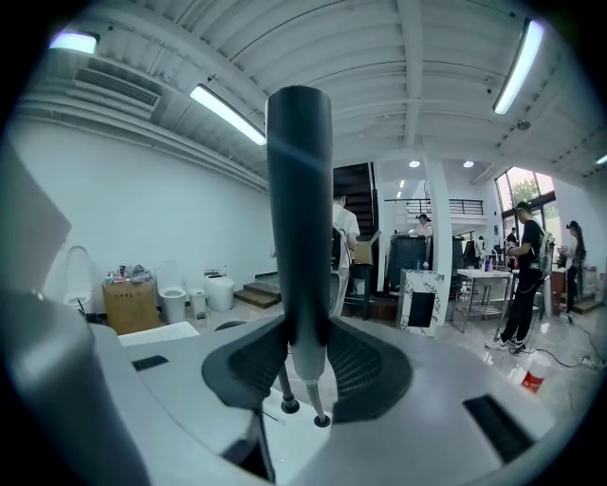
### Which is further off, the spot at (248, 233) or the spot at (220, 224)?
The spot at (248, 233)

### How far is the spot at (238, 229) from where the picture was taken? A rough figure will do. Write numbers in words.
Eleven feet

### Work out how far the spot at (221, 256) is from the camera's viewpoint. A rough figure will do. Write numbers in words.
Nine feet

### Estimate how far from the lens the spot at (186, 270) is. A rough figure will do. Write numbers in words.
Seven feet

### What is the depth value of the spot at (247, 188)? A rough figure will do. Write numbers in words.
Eleven feet

### Distance of the spot at (409, 253) from the lens? A rough figure will do. Write numbers in words.
Seven feet

### What's the spatial distance between the spot at (221, 256) and the spot at (409, 253)? A rough figure will do. Write numbers in words.
Twelve feet

